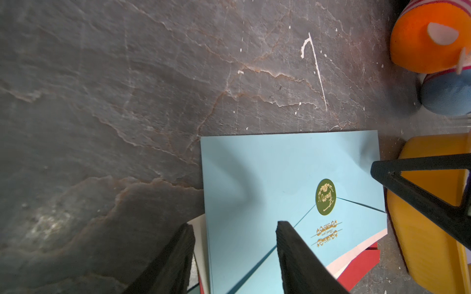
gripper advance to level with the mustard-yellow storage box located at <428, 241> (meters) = 0.07
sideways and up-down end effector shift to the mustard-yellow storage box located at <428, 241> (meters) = right by 0.24 / down by 0.11
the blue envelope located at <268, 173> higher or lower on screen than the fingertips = higher
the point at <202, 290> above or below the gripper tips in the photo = below
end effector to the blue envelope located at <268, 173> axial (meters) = 0.04
